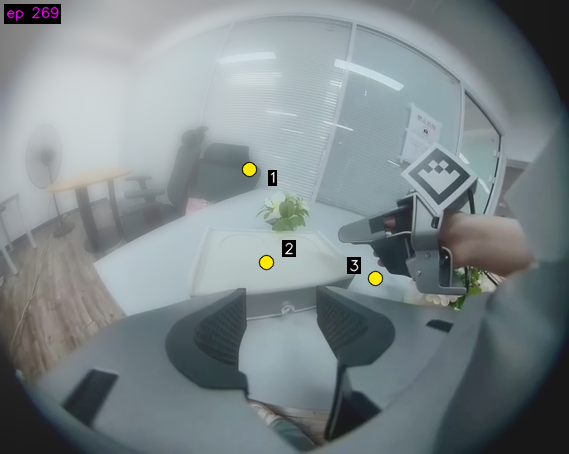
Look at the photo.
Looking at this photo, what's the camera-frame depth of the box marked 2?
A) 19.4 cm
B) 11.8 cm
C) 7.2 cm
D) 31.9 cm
A
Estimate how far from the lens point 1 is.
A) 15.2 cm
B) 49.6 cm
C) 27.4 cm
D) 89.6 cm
D
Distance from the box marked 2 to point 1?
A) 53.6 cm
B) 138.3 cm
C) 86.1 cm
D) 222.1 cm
C
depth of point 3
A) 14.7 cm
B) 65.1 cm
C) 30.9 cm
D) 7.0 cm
C
